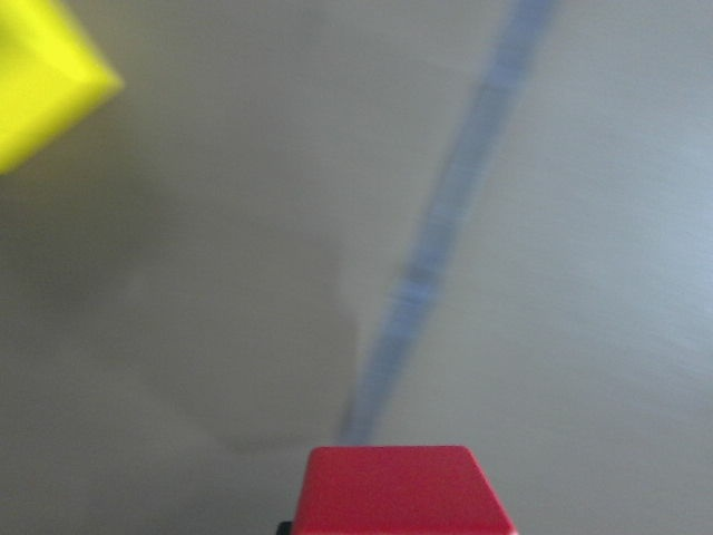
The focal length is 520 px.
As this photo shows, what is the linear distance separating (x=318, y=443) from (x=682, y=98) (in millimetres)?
197

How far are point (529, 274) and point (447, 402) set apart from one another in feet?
0.197

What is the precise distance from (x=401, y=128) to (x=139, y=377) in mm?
131

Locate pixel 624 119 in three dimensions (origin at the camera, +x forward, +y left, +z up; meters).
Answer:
(0.202, -0.105, 0.059)

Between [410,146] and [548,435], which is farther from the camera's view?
[548,435]

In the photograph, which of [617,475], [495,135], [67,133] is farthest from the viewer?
[617,475]

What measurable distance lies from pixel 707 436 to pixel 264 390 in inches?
7.60

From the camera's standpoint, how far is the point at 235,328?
18.9 centimetres

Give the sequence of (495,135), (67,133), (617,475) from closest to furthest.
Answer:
(67,133)
(495,135)
(617,475)

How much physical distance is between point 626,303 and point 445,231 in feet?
0.273

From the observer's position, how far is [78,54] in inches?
5.65

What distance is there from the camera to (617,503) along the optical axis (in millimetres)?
223

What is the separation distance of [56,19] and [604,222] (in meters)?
0.201

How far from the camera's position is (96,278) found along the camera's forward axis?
0.179 meters

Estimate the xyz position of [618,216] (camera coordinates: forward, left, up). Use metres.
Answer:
(0.206, -0.105, 0.021)

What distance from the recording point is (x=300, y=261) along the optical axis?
0.189 m

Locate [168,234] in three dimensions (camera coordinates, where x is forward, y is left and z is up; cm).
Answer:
(18.1, 6.6, 1.2)

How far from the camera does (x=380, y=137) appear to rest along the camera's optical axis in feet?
0.617

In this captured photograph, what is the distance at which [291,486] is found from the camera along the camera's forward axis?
0.200 meters

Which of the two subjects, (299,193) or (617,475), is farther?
(617,475)

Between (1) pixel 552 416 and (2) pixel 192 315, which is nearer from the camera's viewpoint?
(2) pixel 192 315

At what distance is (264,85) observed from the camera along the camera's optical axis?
0.589ft

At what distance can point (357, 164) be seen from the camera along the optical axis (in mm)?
188
